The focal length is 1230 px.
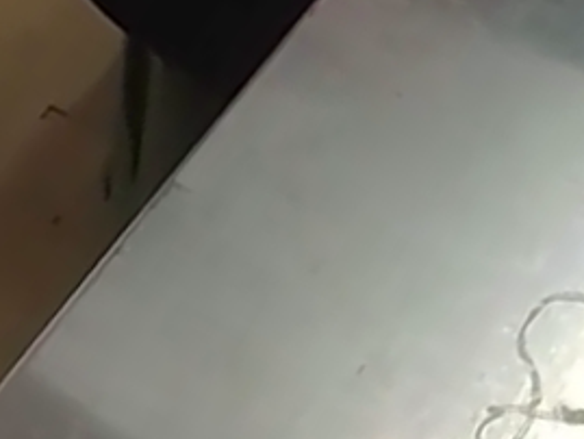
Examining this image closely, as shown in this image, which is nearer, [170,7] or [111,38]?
[170,7]

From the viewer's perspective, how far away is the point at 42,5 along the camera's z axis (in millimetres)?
1425

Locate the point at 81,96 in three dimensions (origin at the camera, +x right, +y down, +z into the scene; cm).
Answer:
(-24.0, -14.0, 139.4)

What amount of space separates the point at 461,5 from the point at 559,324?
0.16 m

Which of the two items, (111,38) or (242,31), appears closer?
(242,31)

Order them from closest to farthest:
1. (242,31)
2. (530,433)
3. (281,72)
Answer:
1. (530,433)
2. (281,72)
3. (242,31)

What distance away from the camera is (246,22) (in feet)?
2.15

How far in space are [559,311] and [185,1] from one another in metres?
0.40

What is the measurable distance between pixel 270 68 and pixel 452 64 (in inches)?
2.76

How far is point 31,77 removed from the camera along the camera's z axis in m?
1.44

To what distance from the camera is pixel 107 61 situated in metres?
1.36

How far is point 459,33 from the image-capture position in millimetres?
475

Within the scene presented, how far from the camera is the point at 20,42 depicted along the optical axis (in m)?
1.45

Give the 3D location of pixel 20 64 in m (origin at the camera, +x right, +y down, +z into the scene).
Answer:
(-0.323, -0.185, 1.452)

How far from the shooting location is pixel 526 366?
1.189 ft

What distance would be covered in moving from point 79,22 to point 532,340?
3.561 ft

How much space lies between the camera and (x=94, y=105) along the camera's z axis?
137.6 centimetres

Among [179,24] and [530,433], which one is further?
[179,24]

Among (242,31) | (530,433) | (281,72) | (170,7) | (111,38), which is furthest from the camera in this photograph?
(111,38)

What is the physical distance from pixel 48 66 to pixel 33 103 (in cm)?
5.1

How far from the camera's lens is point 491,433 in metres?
0.35

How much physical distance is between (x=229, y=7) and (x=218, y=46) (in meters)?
0.06

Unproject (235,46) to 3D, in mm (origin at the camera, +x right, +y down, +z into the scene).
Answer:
(-32, -97, 693)
